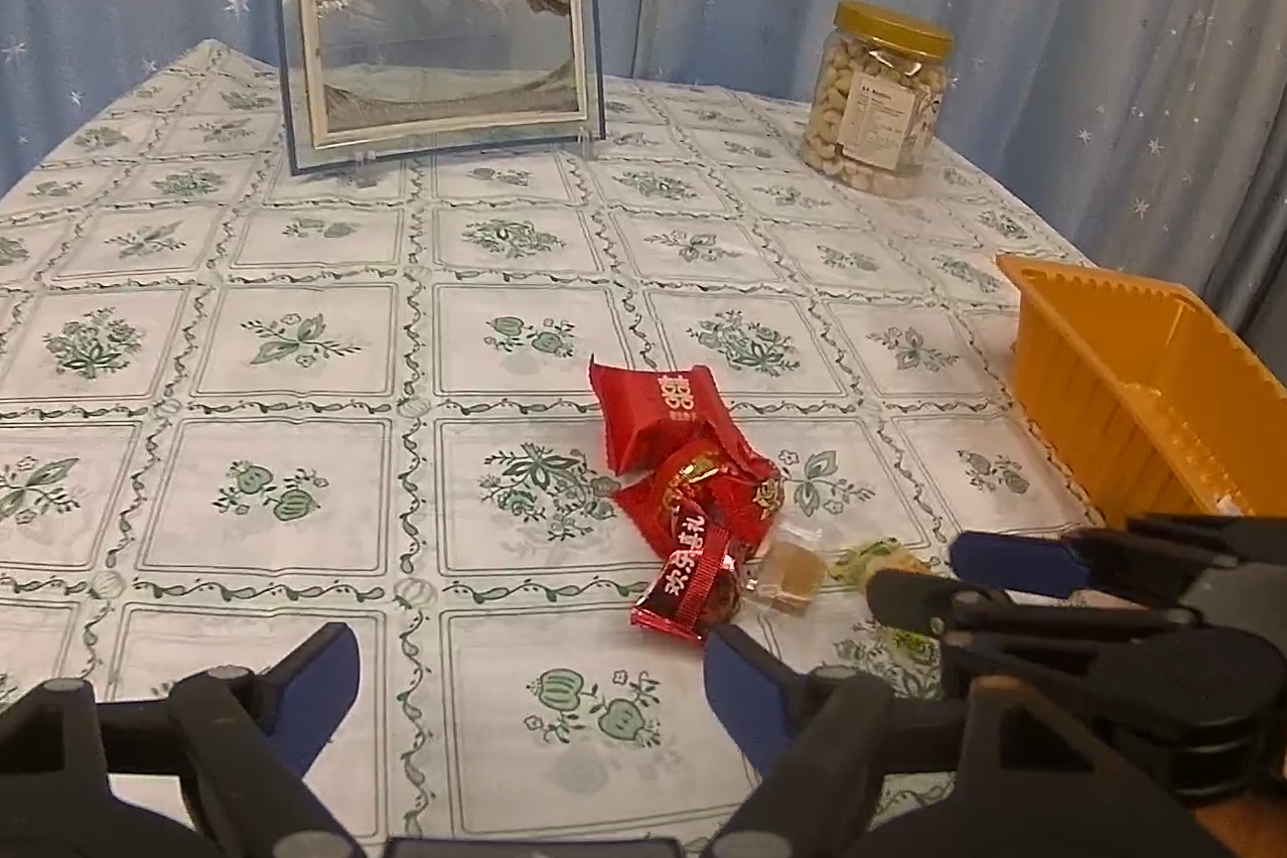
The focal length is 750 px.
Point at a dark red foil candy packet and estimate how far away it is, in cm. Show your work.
Location: (695, 591)
Opposite edges: (672, 634), (721, 526)
Span in pixels = sqrt((721 - 672)**2 + (634 - 526)**2) = 119 px
True span ~ 3.7 cm
Distance from the camera = focal length * true span / span in pixels = 750 * 3.7 / 119 = 23.3 cm
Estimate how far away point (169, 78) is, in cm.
54.8
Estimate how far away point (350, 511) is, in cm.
25.0
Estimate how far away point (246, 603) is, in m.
0.219
